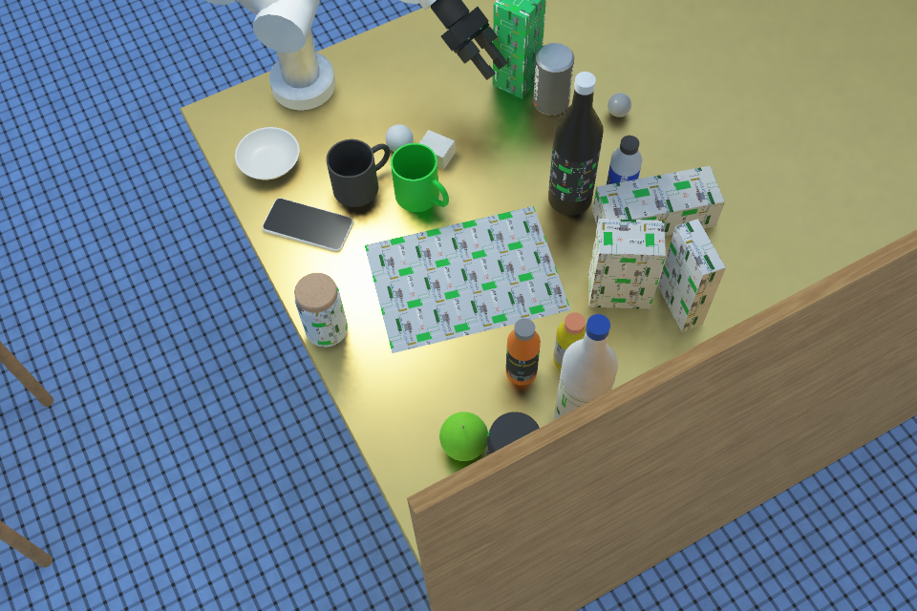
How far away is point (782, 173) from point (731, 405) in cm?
58.6

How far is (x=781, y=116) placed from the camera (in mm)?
1828

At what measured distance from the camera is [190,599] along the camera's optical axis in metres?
2.150

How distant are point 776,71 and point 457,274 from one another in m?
0.726

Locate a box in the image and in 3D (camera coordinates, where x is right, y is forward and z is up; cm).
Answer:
(663,199), at (33.4, 166.1, 17.3)

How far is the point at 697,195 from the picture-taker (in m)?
1.663

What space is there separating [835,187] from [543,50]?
1.816 feet

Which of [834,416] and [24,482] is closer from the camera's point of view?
[834,416]

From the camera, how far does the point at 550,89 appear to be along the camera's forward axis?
177.5 cm

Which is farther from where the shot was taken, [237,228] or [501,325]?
[237,228]

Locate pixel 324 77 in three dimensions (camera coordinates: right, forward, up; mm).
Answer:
(-243, 1849, 413)

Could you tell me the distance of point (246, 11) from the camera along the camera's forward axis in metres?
2.950

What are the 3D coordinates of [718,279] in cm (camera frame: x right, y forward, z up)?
(38.2, 149.9, 3.9)

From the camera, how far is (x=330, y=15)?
293.5cm

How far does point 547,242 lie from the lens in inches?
67.42

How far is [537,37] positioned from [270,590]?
1253mm

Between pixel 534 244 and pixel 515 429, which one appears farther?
pixel 534 244

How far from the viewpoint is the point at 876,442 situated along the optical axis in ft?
7.488

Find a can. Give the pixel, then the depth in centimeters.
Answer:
(553, 78), 175.0 centimeters
